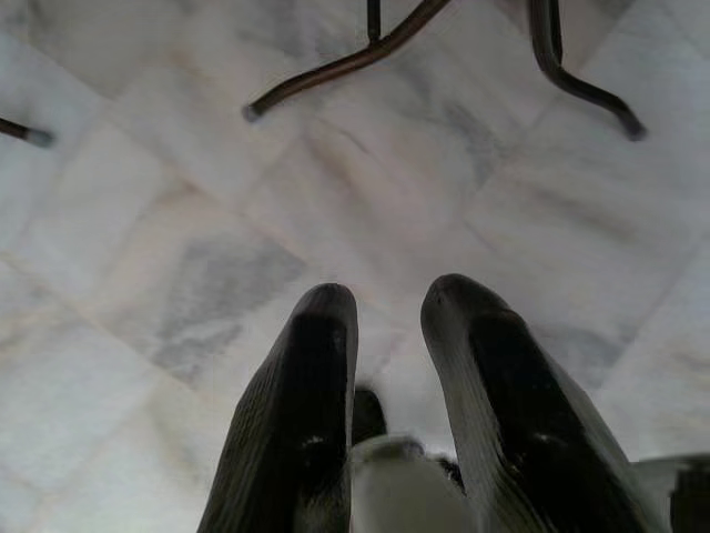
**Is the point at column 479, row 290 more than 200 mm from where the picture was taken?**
nope

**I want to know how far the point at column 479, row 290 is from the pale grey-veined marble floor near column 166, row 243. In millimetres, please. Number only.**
676

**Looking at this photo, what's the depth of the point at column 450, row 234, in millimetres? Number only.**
694

